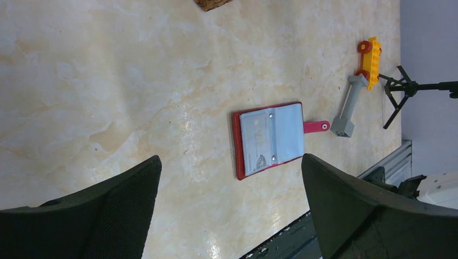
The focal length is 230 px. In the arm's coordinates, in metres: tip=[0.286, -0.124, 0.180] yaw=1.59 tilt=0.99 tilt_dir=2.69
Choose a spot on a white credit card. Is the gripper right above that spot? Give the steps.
White credit card: at (255, 120)
Going straight down, the gripper lands at: (156, 141)
Error right in the picture ≈ 0.148 m
Error up in the picture ≈ 0.027 m
Picture right, in the arm's axes = (cos(yaw), sin(yaw)) = (cos(1.59), sin(1.59)) = (-0.019, 1.000)
Picture up, in the arm's axes = (-sin(yaw), cos(yaw)) = (-1.000, -0.019)
Move = error right × picture right + error up × picture up = 0.148 × (-0.019, 1.000) + 0.027 × (-1.000, -0.019) = (-0.030, 0.147) m
Goal = tip + move = (0.286, -0.124) + (-0.030, 0.147) = (0.256, 0.023) m
Length of the move = √((-0.030)² + 0.147²) = 0.150 m
Lined up (within 0.02 m)? 0.150 ≥ 0.02, so no
